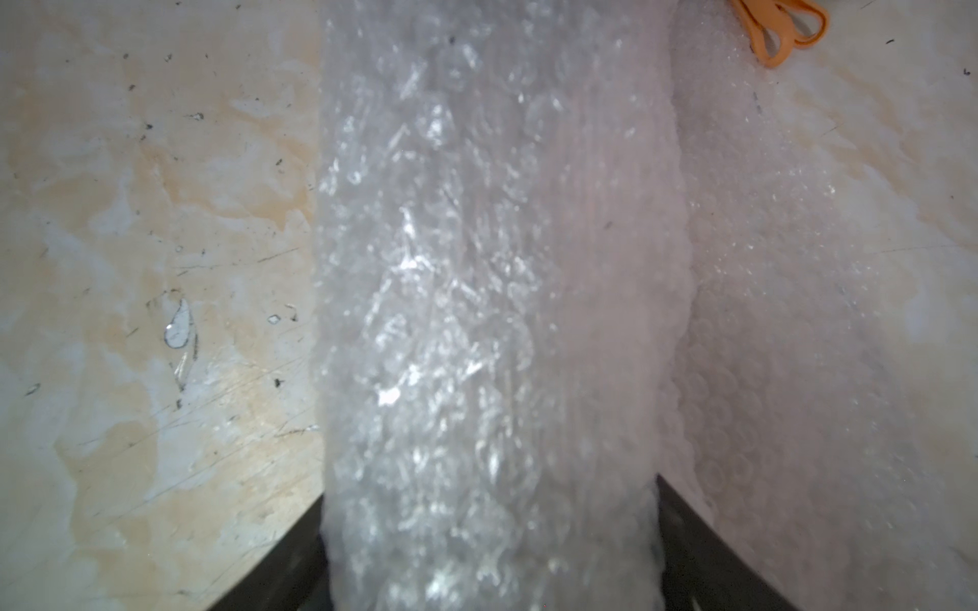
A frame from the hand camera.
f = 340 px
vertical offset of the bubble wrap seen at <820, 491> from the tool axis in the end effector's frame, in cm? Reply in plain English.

Move 3.7 cm down.

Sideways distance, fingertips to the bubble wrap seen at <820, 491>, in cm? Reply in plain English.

It comes to 13.0 cm right.

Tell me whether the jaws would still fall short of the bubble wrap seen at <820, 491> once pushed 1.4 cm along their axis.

Yes

